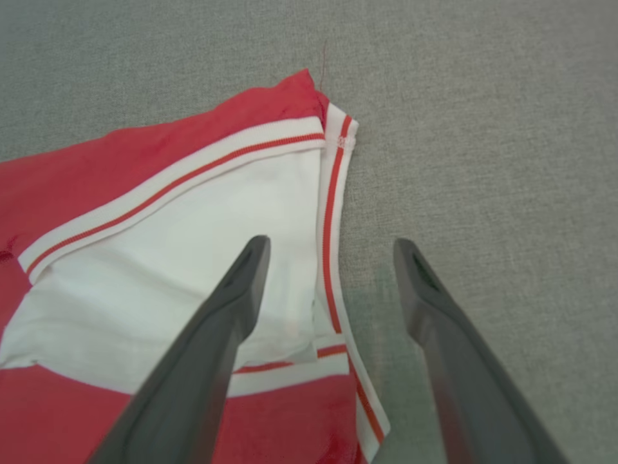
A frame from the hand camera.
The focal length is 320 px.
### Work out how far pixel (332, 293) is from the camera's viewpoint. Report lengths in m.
0.147

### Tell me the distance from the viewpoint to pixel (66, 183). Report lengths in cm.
17.8

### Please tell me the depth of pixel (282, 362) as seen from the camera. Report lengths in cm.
13.8

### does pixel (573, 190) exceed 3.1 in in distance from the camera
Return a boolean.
True

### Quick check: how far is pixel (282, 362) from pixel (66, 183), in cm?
15.1

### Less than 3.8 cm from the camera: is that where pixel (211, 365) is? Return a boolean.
False

